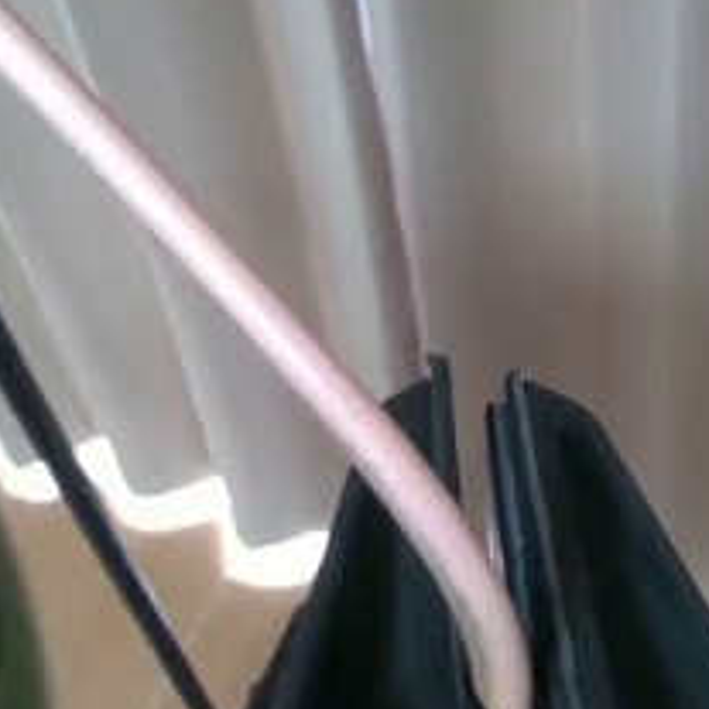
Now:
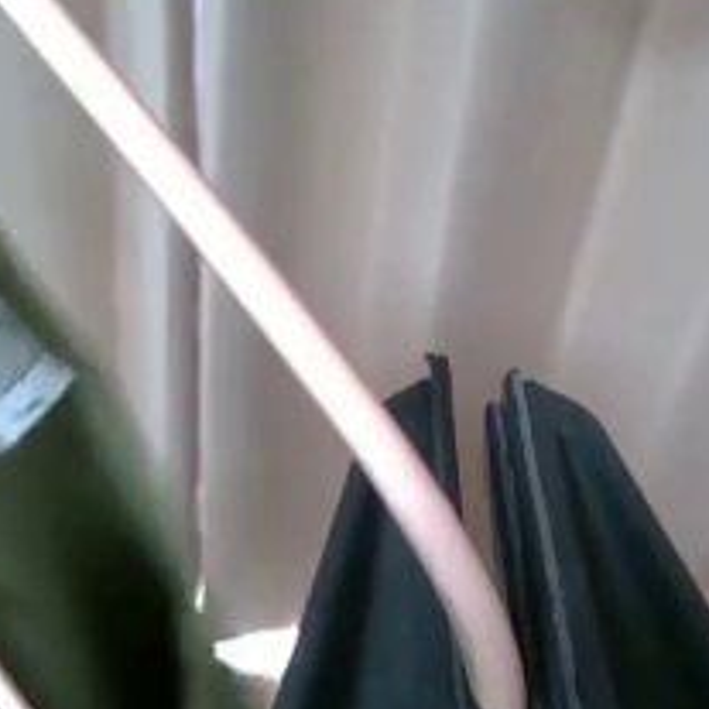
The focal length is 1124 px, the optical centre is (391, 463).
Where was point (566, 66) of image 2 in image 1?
out of view
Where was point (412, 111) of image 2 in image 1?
[606, 31]
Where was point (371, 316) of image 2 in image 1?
[592, 265]
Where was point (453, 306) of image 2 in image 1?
[684, 235]
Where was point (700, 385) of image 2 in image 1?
out of view
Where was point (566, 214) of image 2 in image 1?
out of view
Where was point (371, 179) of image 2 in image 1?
[571, 118]
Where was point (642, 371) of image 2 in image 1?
out of view
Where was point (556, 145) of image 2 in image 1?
out of view
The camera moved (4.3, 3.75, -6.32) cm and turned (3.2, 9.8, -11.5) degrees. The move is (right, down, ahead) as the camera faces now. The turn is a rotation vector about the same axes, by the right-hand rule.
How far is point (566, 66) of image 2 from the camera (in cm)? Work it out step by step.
Match in image 1: out of view, so can't triangulate
Depth ≈ 70.4 cm
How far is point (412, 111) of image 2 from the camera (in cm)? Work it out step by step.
Match in image 1: (606, 31)
Lens distortion: small
Corrected for the turn = (606, 31) rotated by (-3.2, -9.8, 11.5) degrees = (482, 141)
Parallax in x = 482 - 412 = 70 px
Pixels from centre = 482 - 391 = 91 px
Depth = (focal length * move right - pixels from centre * move ahead) / parallax = (1124 * 4.3 - 91 * (-6.32)) / 70 = (4833.2 - (-575.12)) / 70 = 5408.32 / 70 = 77.3 cm
